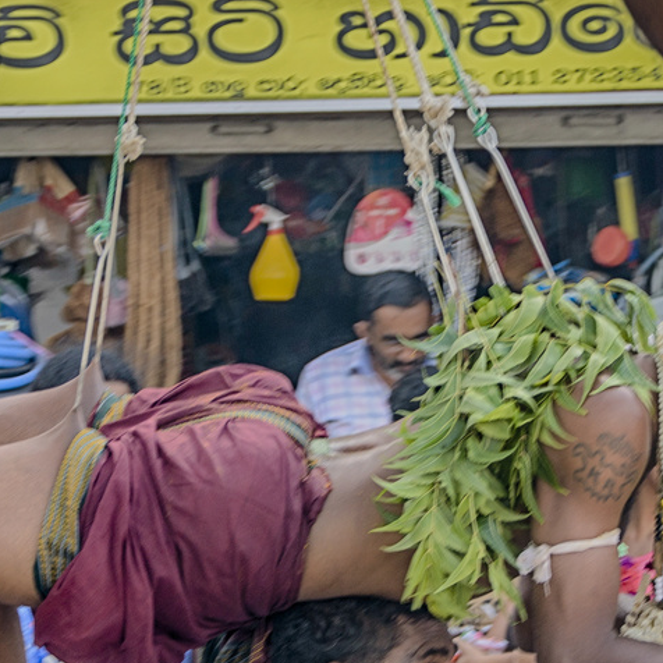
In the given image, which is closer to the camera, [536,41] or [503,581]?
[503,581]

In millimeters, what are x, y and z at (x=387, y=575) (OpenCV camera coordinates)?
(84, 363, 2699)

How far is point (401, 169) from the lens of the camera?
6.93 meters

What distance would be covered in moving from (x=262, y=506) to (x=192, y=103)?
4170 mm

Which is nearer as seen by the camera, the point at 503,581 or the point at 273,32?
the point at 503,581

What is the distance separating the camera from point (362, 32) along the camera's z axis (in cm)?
670

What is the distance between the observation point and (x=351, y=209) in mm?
6937

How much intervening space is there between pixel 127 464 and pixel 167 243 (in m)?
4.12

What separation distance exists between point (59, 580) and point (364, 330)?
3.42 m

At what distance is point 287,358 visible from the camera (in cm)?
705

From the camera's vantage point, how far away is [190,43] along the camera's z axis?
6.70 m

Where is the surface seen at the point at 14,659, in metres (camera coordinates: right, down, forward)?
(-0.54, 0.55, 3.09)

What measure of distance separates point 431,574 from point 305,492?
27 cm

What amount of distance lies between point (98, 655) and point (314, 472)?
0.42 metres

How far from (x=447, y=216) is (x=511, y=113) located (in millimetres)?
472

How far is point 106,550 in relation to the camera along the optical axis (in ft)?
8.61

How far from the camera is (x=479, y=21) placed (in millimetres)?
6650

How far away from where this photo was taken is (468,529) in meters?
2.61

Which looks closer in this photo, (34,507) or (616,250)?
(34,507)

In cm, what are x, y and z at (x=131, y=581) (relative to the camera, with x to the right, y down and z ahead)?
(-29, 36, 262)

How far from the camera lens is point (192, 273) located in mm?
6883
